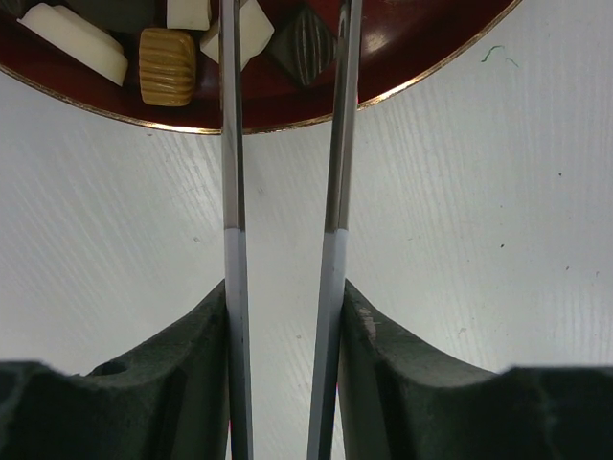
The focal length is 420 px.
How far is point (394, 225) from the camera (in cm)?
22.2
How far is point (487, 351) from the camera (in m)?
0.27
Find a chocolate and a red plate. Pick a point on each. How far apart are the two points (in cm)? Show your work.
Chocolate: at (303, 42), depth ≈ 16.3 cm
Red plate: at (418, 31), depth ≈ 17.5 cm
Gap across the image ≈ 5.0 cm
Depth gap = 17.5 − 16.3 = 1.2 cm
Straight-line distance = √(gap across the image² + depth gap²) = √(5.0² + 1.2²) = 5.1 cm
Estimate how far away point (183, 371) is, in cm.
6.9
